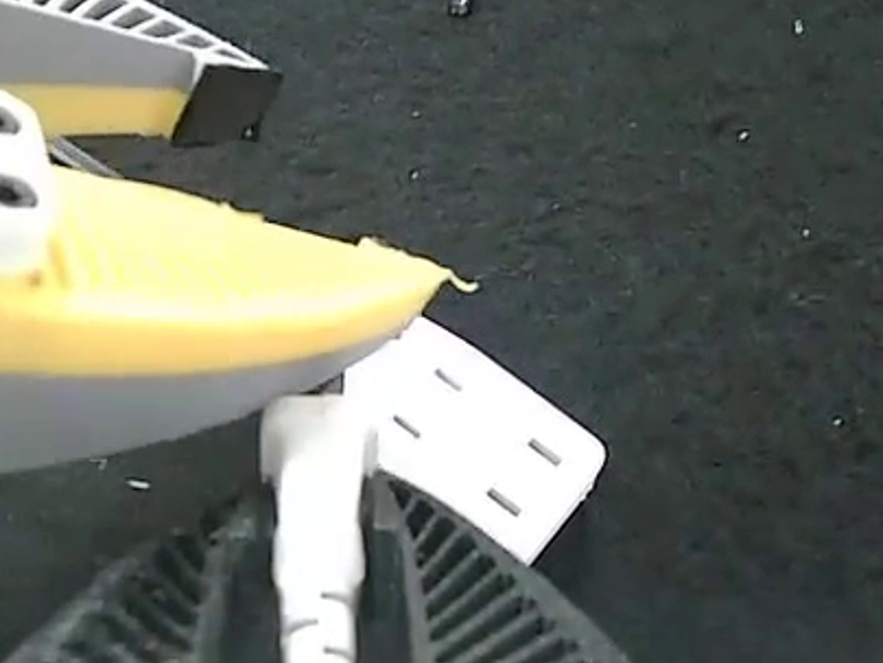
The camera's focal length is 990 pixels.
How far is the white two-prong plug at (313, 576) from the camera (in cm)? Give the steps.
Actual size ≈ 1.1 cm
Edges: (274, 576), (363, 576)
Size in the image = 363 - 274 = 89 px
Distance = focal length · actual size / size in the image = 990 · 1.1 / 89 = 12.2 cm
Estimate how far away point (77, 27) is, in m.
0.130
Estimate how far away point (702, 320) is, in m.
0.205
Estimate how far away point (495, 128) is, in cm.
22.9
